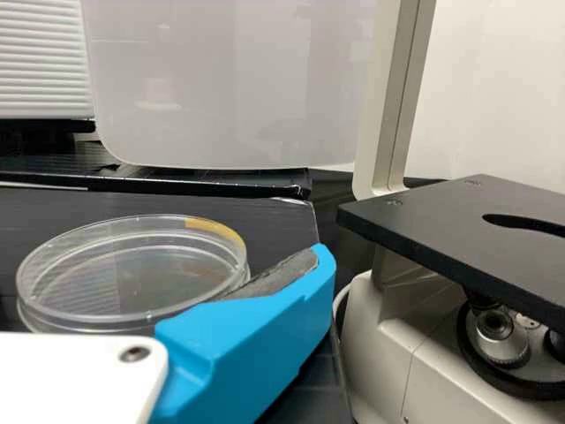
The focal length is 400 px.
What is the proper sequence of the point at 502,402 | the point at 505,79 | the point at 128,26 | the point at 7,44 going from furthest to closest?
the point at 505,79 > the point at 7,44 > the point at 128,26 > the point at 502,402

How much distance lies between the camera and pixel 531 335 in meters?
0.24

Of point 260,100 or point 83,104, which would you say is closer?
point 260,100

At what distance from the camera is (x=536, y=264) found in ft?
0.63

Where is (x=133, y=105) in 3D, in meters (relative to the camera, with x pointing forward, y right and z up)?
(0.377, -0.140, 0.100)

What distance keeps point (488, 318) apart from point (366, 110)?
17.8 centimetres

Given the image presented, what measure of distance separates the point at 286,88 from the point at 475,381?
11.97 inches

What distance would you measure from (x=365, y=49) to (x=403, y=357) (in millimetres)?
300

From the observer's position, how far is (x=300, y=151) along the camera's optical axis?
441mm

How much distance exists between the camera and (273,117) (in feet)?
1.37

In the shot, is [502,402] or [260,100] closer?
[502,402]

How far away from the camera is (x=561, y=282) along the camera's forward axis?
17.5 centimetres

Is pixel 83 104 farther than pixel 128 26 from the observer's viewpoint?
Yes

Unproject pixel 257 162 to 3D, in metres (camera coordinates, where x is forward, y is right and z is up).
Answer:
(0.433, -0.027, 0.054)

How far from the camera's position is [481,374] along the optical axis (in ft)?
0.79

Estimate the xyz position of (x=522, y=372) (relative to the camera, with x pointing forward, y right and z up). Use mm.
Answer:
(221, 133, -89)

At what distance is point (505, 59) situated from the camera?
0.74 meters

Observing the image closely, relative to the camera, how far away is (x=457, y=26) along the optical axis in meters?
0.79

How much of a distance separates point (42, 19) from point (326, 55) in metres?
0.34

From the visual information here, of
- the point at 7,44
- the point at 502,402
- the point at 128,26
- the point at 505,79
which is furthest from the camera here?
the point at 505,79

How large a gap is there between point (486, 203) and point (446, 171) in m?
0.65

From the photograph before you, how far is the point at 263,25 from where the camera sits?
0.38 m

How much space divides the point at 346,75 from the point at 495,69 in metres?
0.51
